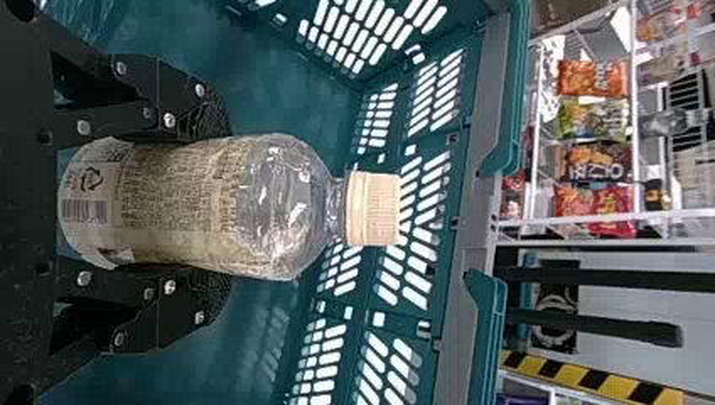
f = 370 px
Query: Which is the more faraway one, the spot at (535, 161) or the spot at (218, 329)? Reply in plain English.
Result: I'd go with the spot at (535, 161).
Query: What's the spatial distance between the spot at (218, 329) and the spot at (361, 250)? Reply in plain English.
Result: Looks like 0.166 m.
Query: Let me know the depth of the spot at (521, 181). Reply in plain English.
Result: Roughly 1.410 m from the viewpoint.
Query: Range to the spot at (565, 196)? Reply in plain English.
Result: I'd say 1.208 m.
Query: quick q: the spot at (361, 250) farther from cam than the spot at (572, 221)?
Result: No.
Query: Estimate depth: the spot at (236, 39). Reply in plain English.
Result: Roughly 0.410 m from the viewpoint.
